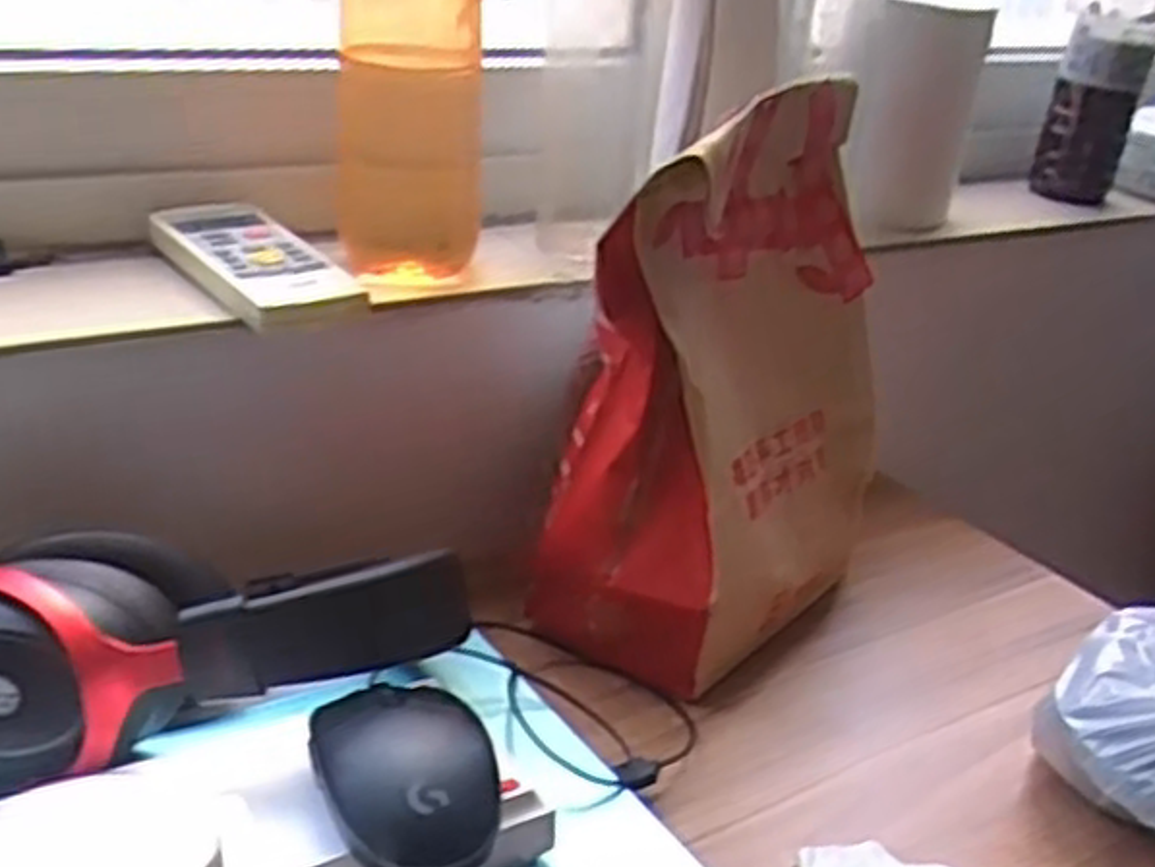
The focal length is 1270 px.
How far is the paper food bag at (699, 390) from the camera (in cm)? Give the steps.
Edge pixels: (800, 80), (674, 699)
True span ≈ 32.2 cm
Apparent span = sqrt((800 - 674)^2 + (699 - 80)^2) = 632 px
Distance = focal length * true span / apparent span = 1270 * 32.2 / 632 = 64.7 cm
